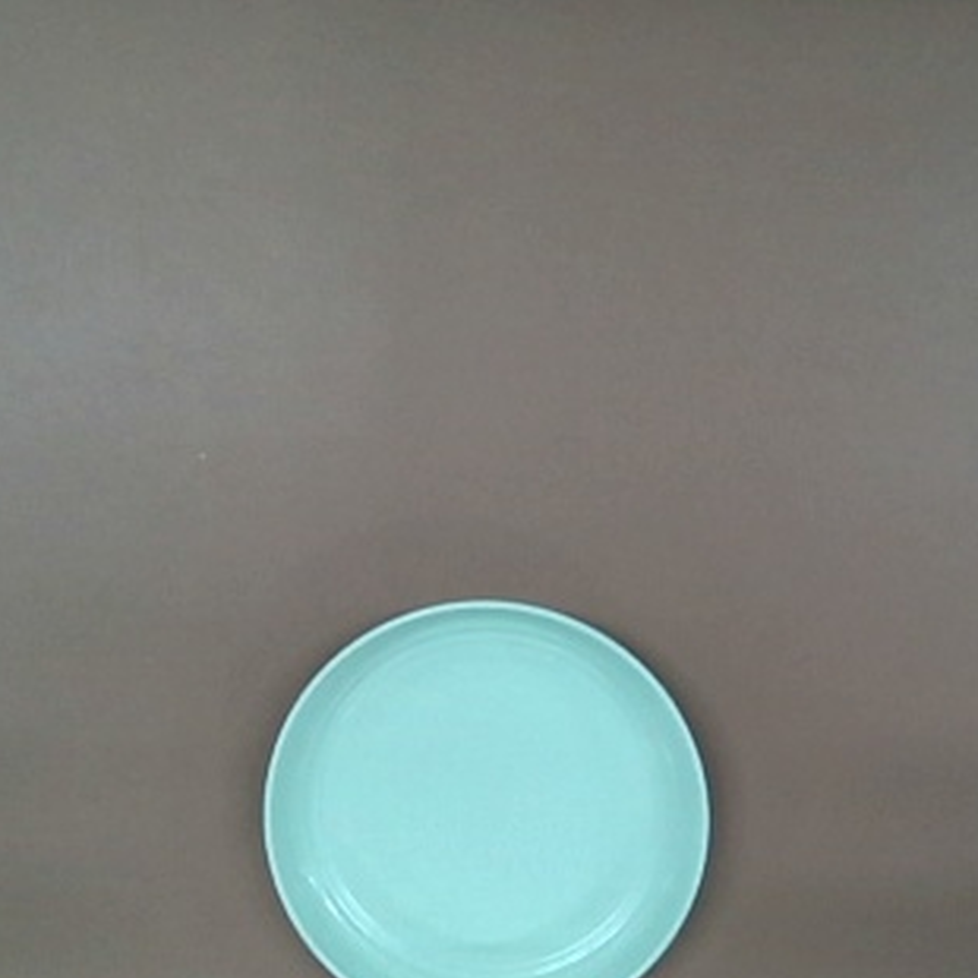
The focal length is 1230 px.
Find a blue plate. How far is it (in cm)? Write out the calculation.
Pixel: (487, 787)
Opposite edges: (266, 818), (708, 818)
Span in pixels = 708 - 266 = 442 px
True span ~ 19.7 cm
Depth = focal length * true span / span in pixels = 1230 * 19.7 / 442 = 54.8 cm
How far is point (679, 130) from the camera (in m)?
0.532
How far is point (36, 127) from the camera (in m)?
0.541
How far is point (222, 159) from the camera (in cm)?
54.0
